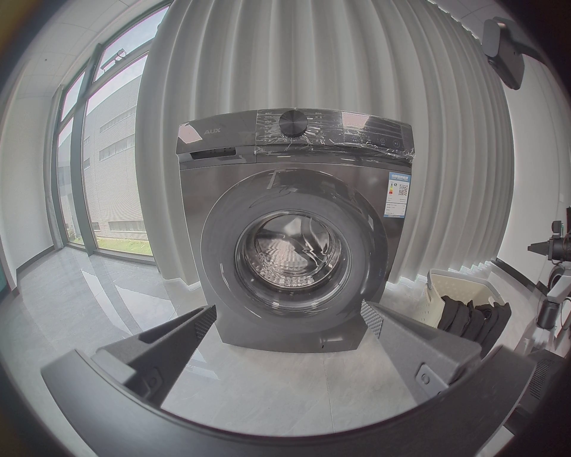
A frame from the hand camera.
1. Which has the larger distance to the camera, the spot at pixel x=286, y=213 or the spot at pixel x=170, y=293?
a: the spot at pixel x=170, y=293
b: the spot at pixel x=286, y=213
a
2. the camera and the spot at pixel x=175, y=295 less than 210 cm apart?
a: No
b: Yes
b
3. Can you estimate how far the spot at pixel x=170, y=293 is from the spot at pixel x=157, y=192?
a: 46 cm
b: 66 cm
b
